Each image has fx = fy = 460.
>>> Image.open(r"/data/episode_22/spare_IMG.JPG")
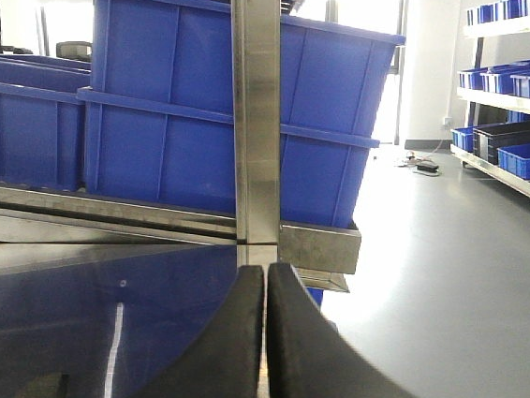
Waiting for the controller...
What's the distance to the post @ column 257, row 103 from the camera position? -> Around 24.0 in.
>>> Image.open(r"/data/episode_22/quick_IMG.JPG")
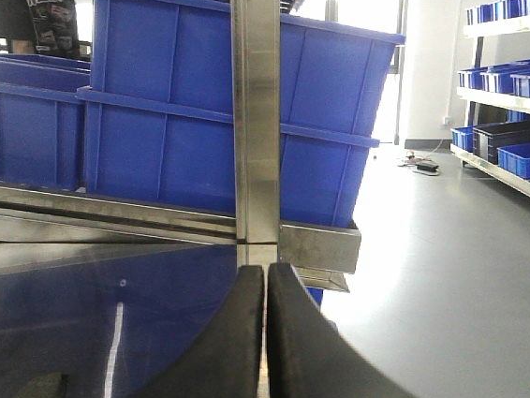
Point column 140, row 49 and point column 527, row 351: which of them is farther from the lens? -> I think point column 527, row 351.
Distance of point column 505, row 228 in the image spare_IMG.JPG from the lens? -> Around 113.5 in.
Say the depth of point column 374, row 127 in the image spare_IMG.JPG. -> 27.7 in or so.
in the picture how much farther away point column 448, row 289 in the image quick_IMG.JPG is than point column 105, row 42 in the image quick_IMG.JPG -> That's about 59.9 in.
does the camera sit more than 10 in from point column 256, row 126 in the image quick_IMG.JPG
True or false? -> True
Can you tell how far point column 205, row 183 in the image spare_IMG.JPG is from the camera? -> It's 29.1 in away.
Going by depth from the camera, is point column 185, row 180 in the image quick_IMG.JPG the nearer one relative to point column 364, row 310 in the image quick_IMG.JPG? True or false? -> True
